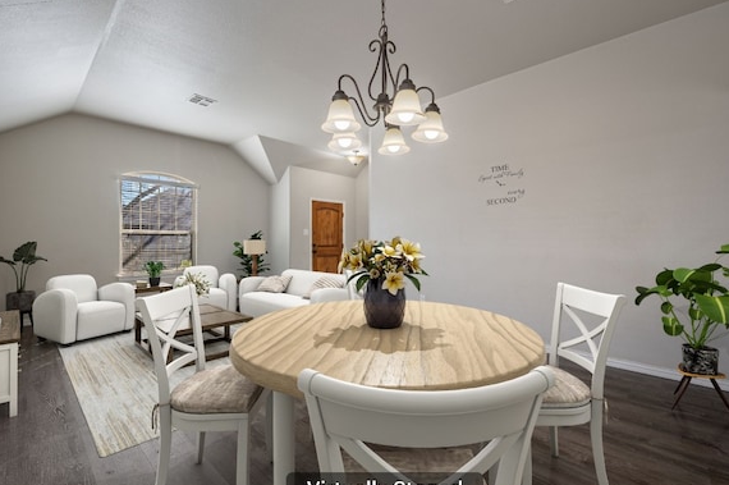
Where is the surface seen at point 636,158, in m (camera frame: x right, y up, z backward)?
(2.30, 0.71, -2.96)

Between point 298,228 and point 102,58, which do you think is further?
point 298,228

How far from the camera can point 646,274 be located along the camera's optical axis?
2.91m

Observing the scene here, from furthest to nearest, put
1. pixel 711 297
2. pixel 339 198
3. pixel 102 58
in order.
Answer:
pixel 339 198 > pixel 102 58 > pixel 711 297

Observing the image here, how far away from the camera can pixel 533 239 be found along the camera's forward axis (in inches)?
137

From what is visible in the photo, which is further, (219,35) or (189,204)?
(189,204)

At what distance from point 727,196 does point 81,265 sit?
23.4ft

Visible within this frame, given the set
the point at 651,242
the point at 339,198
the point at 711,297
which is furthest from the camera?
the point at 339,198

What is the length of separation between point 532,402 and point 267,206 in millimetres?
6940

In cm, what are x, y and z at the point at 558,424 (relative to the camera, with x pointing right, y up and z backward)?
(76, -72, -137)

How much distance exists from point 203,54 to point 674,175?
4.24 m

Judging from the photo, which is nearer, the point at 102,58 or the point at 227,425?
the point at 227,425

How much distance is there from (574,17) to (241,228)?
581 centimetres

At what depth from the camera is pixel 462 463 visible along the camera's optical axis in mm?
1043

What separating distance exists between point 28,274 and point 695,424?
6.90m

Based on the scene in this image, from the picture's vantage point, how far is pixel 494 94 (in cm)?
377

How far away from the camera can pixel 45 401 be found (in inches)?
94.2

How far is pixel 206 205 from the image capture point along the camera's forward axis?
6199 mm

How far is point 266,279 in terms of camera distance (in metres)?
4.91

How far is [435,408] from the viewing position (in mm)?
541

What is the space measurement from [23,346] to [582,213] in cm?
568

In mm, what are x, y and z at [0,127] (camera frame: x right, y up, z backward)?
(-4348, 1375, -4180)

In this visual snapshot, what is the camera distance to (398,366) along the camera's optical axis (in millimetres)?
1045
